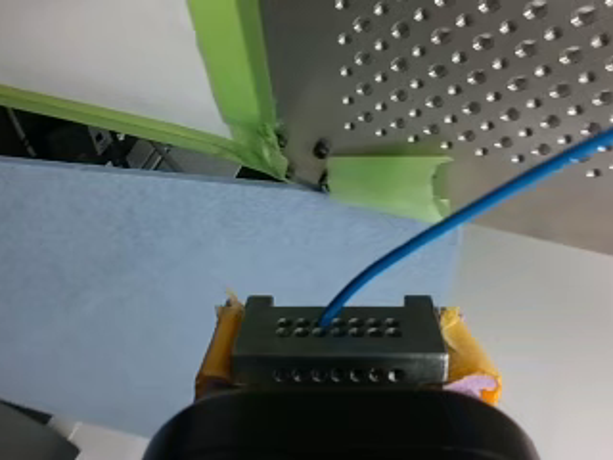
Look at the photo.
**Question:** What's the z-distance of the perforated table at column 590, row 58 from the camera (meters)?
**Answer:** 0.260

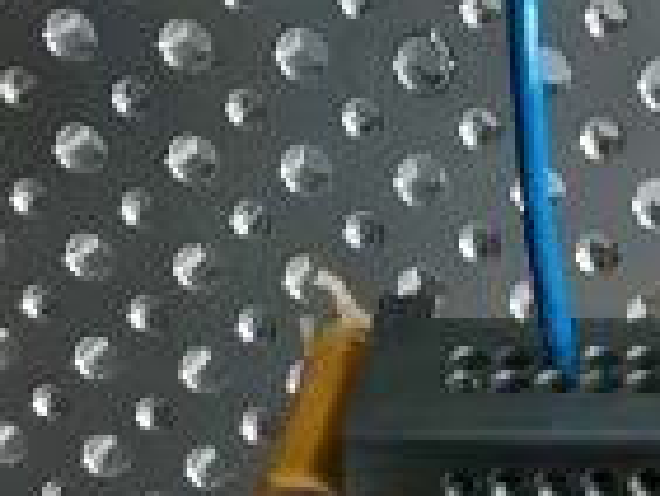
**Question:** What's the z-distance of the surface at column 498, row 39 from the camera (meters)?
**Answer:** 0.220

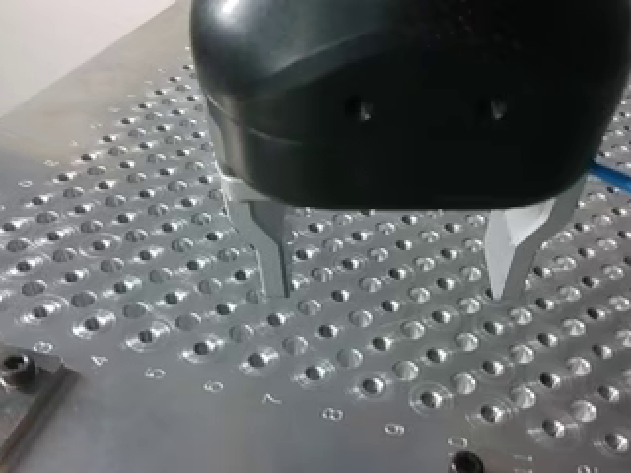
**Question:** What's the z-distance of the surface at column 109, row 101 from the camera (meters)?
**Answer:** 0.353

